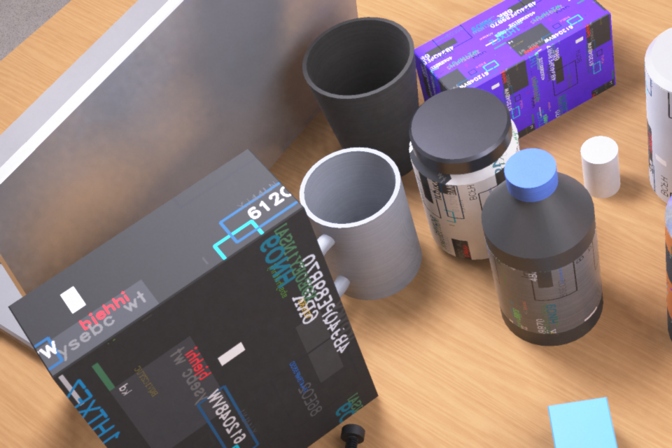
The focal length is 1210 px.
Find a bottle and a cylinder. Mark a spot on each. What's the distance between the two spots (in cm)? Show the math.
Bottle: pixel (543, 251), depth ≈ 71.3 cm
Cylinder: pixel (600, 166), depth ≈ 82.7 cm
Gap in the image plane ≈ 8.1 cm
Depth gap = 82.7 - 71.3 = 11.4 cm
Straight-line distance = sqrt(gap in the image plane^2 + depth gap^2) = sqrt(8.1^2 + 11.4^2) = 14.0 cm
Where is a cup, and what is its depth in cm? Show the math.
Location: (362, 70)
Edges: (317, 102), (417, 94)
Size in pixels = sqrt((417 - 317)^2 + (102 - 94)^2) = 100 px
Actual size ≈ 7.1 cm
Distance = focal length * actual size / size in pixels = 1210 * 7.1 / 100 = 85.9 cm
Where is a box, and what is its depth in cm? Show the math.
Location: (526, 57)
Edges: (490, 8), (551, 120)
Size in pixels = sqrt((551 - 490)^2 + (120 - 8)^2) = 128 px
Actual size ≈ 9.5 cm
Distance = focal length * actual size / size in pixels = 1210 * 9.5 / 128 = 89.8 cm
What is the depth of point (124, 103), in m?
0.743
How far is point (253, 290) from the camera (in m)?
0.659
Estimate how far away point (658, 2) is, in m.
0.959
